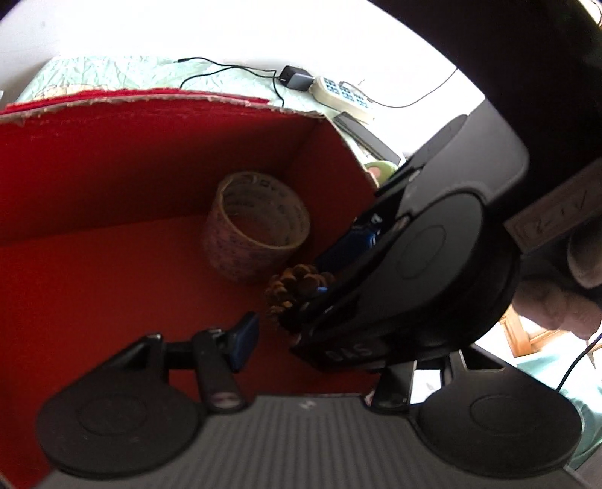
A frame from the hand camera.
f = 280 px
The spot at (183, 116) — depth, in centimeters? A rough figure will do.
15 cm

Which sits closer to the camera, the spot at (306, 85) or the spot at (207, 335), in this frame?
the spot at (207, 335)

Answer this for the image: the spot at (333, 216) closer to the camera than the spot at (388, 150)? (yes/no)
yes

